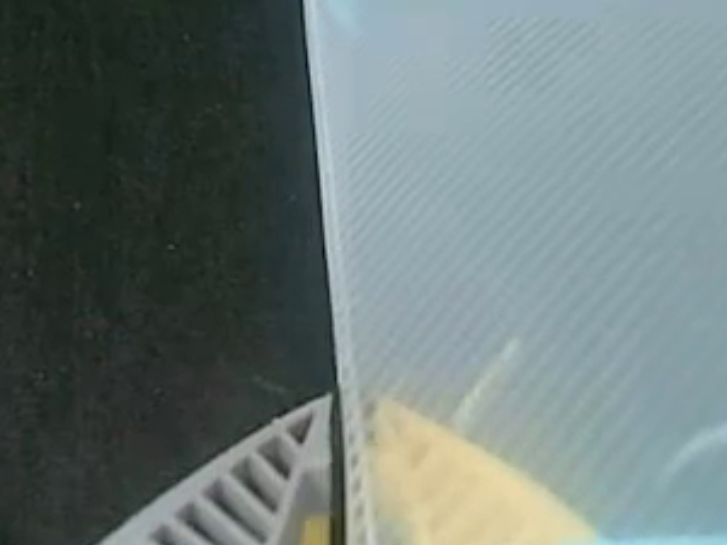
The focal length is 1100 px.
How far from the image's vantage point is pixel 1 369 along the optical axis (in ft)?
0.834

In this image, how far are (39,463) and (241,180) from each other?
0.268ft

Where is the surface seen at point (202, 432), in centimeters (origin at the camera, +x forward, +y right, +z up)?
(25.3, -3.6, -3.6)

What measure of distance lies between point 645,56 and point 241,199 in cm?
9.3

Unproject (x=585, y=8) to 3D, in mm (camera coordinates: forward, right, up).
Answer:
(199, 41, 48)

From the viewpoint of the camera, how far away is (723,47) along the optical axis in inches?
7.51

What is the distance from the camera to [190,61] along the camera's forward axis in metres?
0.234

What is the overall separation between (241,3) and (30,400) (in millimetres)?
101

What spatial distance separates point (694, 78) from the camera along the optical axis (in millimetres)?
189

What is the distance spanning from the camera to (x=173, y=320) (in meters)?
0.248

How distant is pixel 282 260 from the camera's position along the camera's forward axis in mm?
243

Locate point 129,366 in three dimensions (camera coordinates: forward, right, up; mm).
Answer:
(252, -52, -21)

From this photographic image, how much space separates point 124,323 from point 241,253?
0.101 ft

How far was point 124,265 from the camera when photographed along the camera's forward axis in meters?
0.246

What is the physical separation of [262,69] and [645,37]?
8.1 cm

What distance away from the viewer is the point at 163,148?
0.239 metres

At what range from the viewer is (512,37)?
0.200 metres
